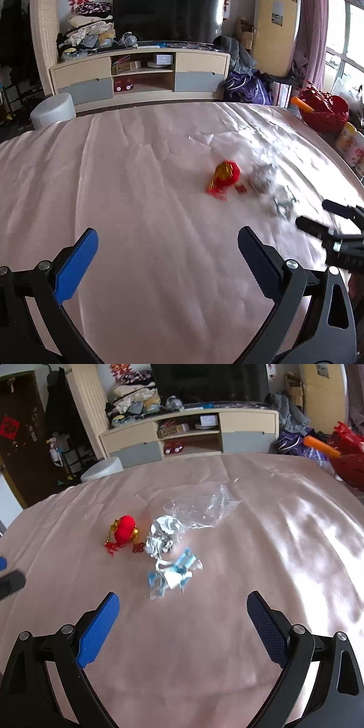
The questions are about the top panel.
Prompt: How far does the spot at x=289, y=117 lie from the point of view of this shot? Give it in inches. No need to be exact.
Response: 18in

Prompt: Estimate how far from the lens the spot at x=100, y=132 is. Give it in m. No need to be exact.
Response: 0.30m

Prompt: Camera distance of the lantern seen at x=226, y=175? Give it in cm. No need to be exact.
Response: 22cm

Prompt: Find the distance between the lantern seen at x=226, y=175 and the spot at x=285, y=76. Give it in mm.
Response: 1932mm

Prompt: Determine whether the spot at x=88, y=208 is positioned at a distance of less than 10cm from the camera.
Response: nope

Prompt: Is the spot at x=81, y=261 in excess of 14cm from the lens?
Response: nope

